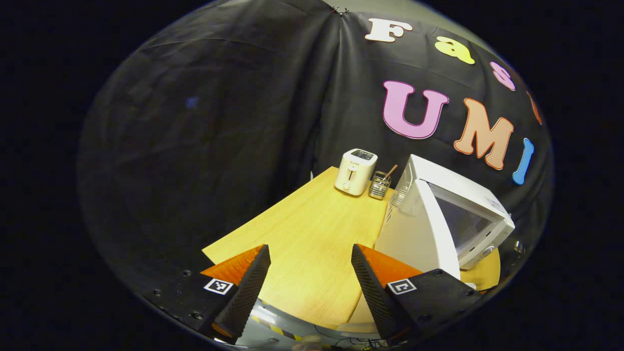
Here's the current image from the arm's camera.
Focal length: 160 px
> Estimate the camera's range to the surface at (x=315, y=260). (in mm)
325 mm
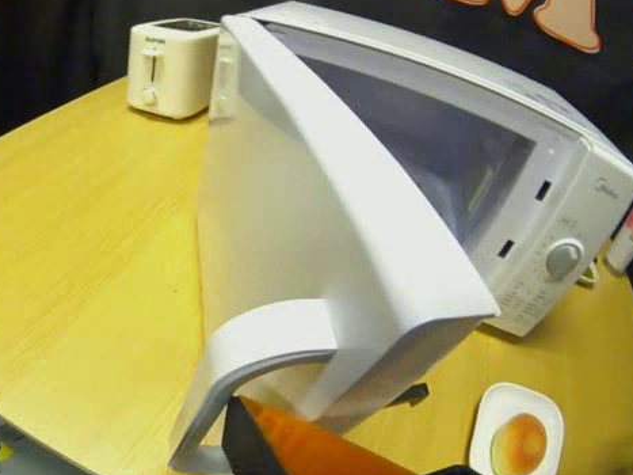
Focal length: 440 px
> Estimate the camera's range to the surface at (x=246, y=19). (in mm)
302 mm
